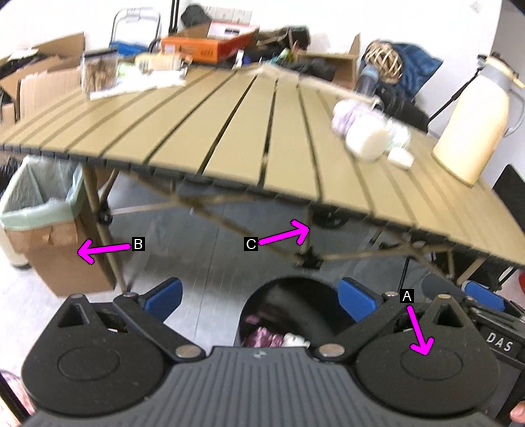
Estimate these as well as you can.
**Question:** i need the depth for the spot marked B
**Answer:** 17.7 in

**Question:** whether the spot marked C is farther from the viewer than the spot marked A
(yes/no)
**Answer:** yes

